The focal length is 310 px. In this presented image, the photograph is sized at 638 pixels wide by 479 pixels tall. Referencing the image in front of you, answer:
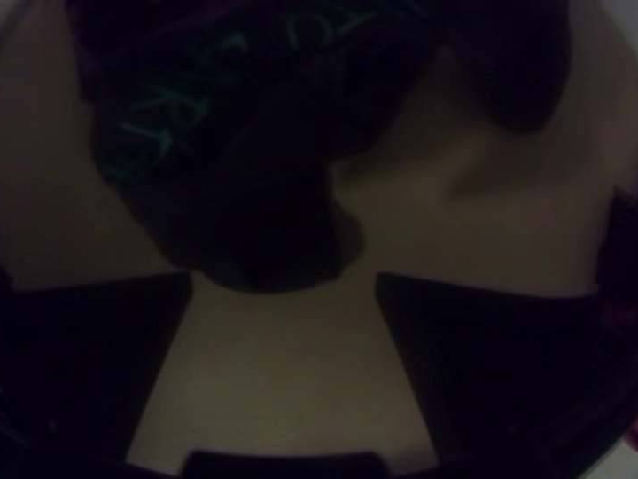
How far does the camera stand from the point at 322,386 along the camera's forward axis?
0.178 m

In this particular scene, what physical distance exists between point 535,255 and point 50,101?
0.417 m

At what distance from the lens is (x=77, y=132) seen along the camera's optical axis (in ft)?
0.576

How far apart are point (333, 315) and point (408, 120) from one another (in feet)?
0.409

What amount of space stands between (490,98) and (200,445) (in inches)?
12.76

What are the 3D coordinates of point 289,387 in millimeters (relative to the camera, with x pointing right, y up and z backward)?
(-17, -95, -178)

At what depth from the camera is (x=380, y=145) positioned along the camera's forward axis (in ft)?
0.561

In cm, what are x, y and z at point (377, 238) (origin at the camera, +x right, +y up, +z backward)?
(3.3, 0.0, -17.3)

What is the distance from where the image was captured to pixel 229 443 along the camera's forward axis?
0.595 ft

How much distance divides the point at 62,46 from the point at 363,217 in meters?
0.328

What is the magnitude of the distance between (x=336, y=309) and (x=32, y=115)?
0.325m

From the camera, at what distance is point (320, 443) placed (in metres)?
0.179

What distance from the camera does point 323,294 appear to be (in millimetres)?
175

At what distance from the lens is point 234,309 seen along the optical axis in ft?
0.581

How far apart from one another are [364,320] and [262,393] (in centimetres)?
8.1

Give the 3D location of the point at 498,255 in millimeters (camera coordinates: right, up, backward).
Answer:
(116, -14, -172)

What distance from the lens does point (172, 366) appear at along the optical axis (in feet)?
0.591

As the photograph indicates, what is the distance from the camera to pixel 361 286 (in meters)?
0.175
